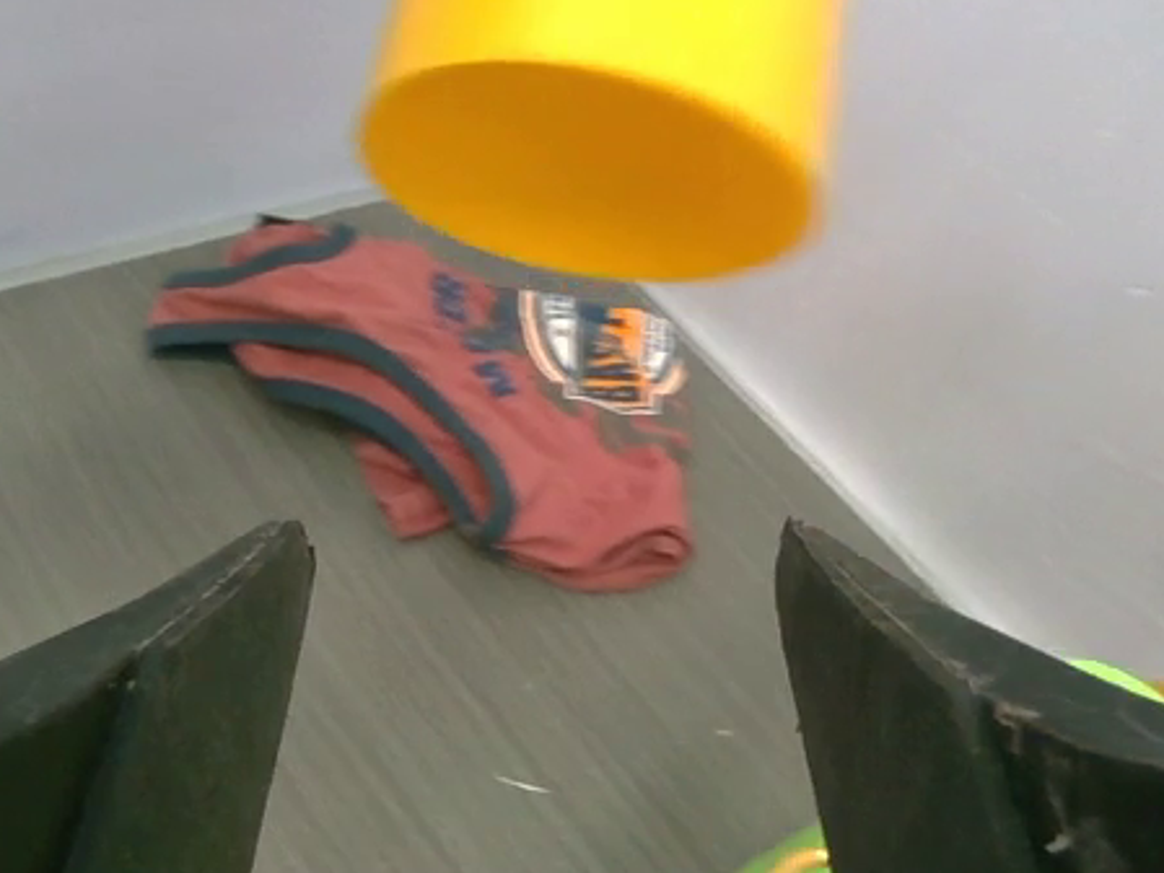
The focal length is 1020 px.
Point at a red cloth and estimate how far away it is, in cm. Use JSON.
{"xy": [519, 413], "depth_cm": 65.3}
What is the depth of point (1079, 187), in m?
0.561
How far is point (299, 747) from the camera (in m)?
0.494
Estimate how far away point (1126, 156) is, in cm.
53.9
